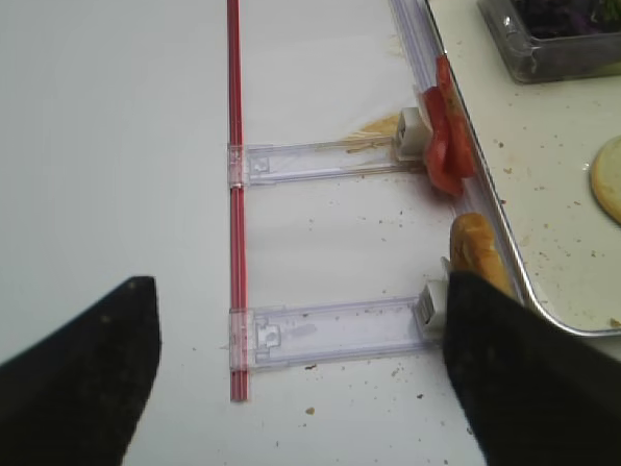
Question: fingers to the tray at (540, 132) how far
Report lengths in cm.
Answer: 34.9

